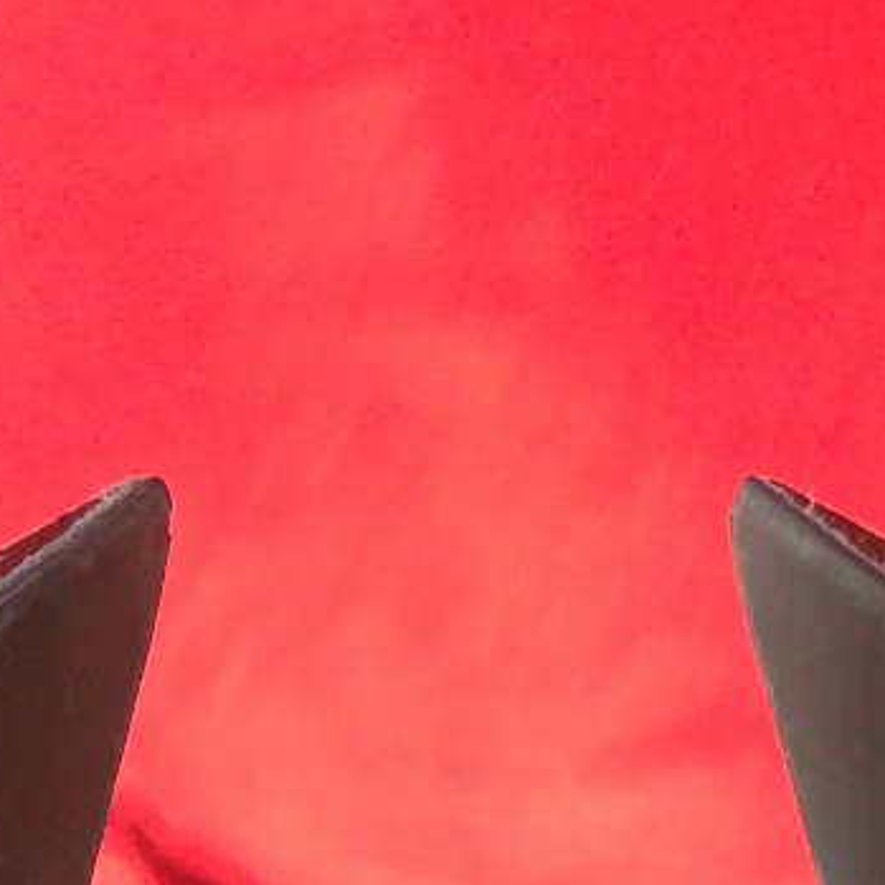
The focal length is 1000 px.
Are you pointing at the red cloth at (x=452, y=161) closely enough that the miss is under 3 cm? Answer yes or no.
no
What forward distance along the gripper's axis separates the fingertips from the red cloth at (x=452, y=161), in centimetres?
14.4
